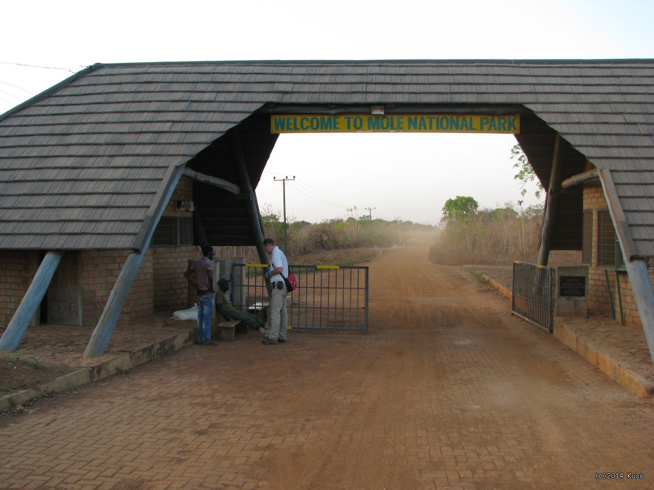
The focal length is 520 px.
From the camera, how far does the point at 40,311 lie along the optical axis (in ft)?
32.3

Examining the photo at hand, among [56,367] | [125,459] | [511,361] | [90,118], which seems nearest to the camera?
[125,459]

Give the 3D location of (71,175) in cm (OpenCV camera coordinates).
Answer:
(-441, -120, 898)

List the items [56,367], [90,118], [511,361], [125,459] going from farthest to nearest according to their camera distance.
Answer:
1. [90,118]
2. [511,361]
3. [56,367]
4. [125,459]

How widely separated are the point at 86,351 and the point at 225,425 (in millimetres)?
3057

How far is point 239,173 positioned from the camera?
1196 cm

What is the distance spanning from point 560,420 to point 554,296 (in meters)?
5.79

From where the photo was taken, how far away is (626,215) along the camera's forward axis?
310 inches

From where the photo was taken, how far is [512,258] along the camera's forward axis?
31062mm

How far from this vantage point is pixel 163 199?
837cm

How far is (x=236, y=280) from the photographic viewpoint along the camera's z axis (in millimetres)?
11648

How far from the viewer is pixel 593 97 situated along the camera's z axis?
9.89 m

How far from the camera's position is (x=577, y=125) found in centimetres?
922

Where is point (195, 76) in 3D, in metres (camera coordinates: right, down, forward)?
(-2.75, -3.52, 10.85)

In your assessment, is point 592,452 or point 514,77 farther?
point 514,77

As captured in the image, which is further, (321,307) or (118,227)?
(321,307)

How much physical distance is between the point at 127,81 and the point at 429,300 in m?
10.9

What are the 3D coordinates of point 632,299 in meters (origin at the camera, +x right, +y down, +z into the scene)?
(5.91, 1.06, 10.07)

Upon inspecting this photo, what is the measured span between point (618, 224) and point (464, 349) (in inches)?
132

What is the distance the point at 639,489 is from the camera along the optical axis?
13.2 ft

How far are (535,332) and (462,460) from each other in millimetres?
7346

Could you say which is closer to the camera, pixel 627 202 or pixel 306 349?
pixel 627 202

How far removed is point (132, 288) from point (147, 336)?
5.71 feet
